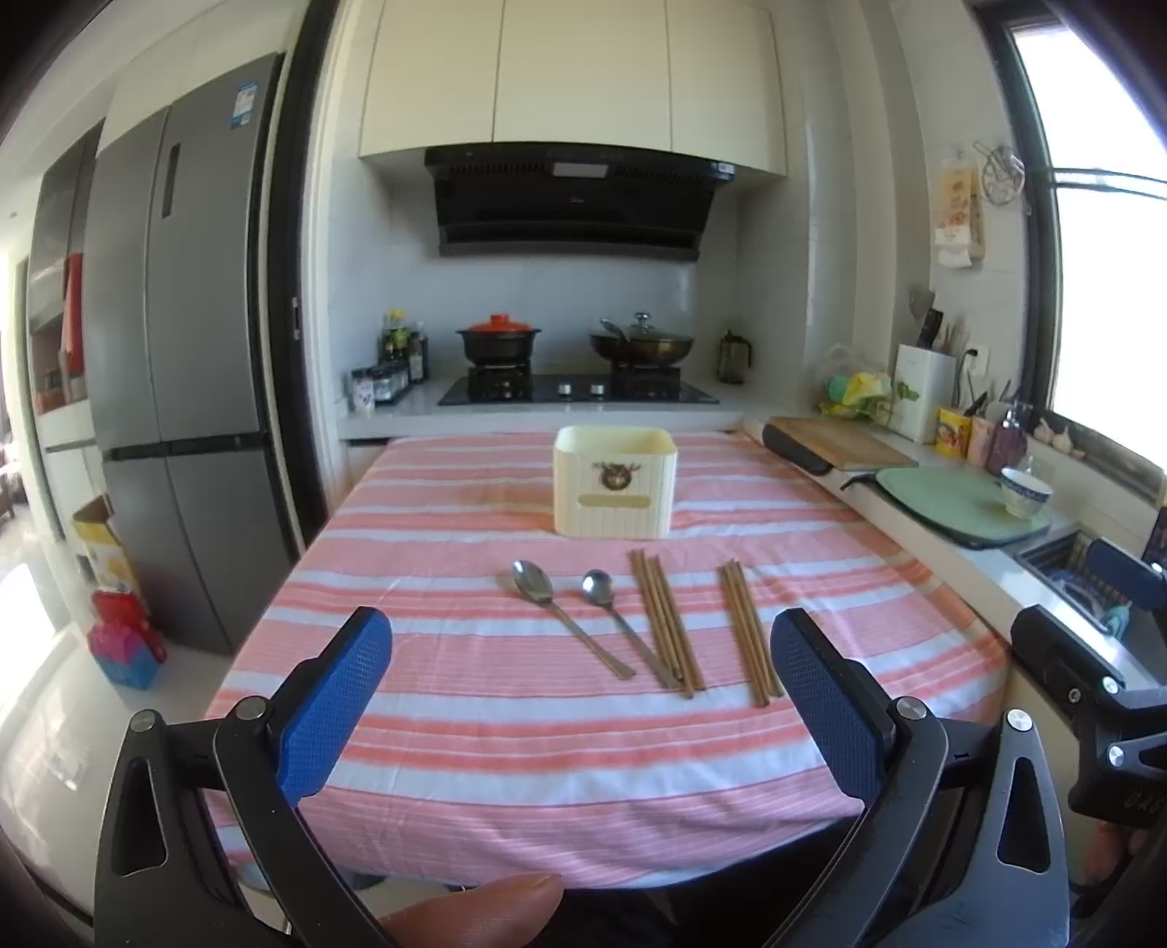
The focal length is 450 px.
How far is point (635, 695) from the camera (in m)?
0.36
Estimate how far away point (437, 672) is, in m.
0.37
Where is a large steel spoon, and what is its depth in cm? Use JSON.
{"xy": [529, 577], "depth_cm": 49.6}
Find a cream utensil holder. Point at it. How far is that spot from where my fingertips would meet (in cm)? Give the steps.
Where the fingertips would meet: pixel (578, 600), depth ≈ 13.1 cm
Cream utensil holder: pixel (613, 475), depth ≈ 57.9 cm
Forward = object depth − fingertip depth = 57.9 − 13.1 = 44.8 cm
Right of the fingertips ≈ 4.4 cm
Down from the fingertips ≈ -4.3 cm
Straight-line distance = √(forward² + right² + down²) = √(44.8² + 4.4² + (-4.3)²) = 45.2 cm
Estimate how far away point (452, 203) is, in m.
1.16
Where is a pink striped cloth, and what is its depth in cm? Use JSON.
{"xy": [496, 755], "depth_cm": 29.4}
